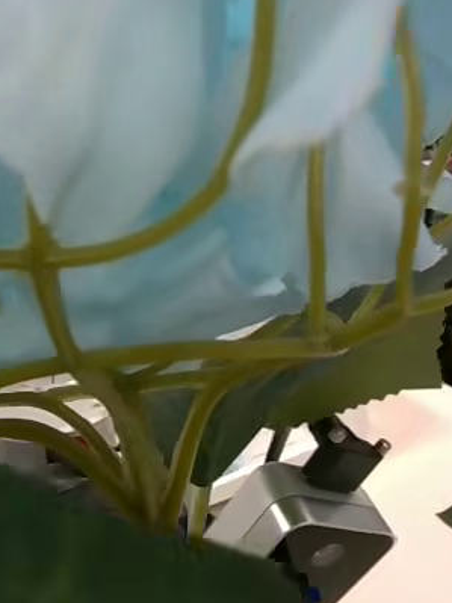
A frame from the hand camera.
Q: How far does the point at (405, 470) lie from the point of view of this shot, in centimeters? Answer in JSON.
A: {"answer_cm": 62.5}
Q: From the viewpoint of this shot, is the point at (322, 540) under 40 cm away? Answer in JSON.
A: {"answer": true}
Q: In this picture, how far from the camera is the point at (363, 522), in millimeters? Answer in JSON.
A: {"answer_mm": 170}
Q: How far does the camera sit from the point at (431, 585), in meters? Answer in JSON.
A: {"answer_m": 0.474}
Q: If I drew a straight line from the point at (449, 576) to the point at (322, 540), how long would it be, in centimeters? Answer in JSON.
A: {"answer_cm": 38.5}
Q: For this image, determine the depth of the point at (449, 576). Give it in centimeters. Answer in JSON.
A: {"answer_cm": 47.8}
